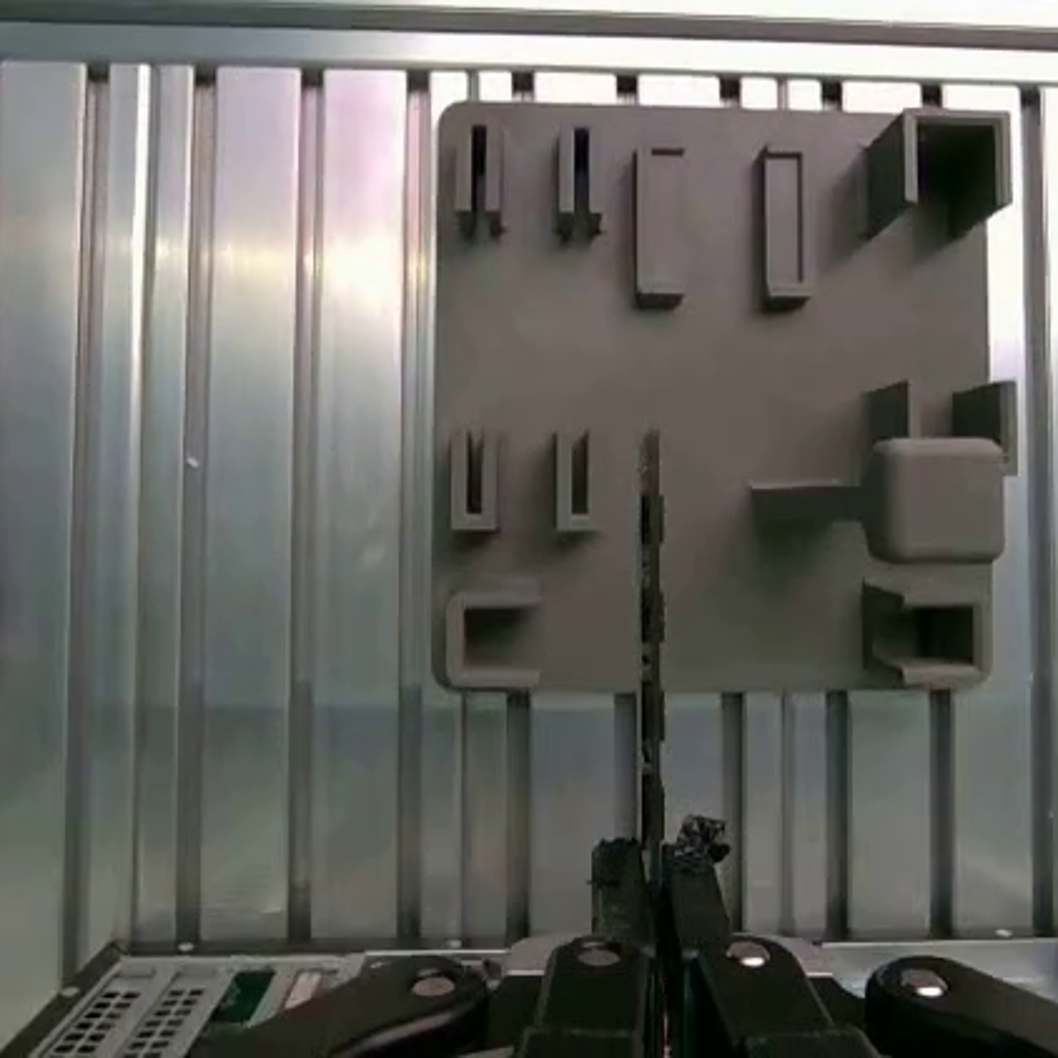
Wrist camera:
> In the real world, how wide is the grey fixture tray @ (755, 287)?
20.1cm
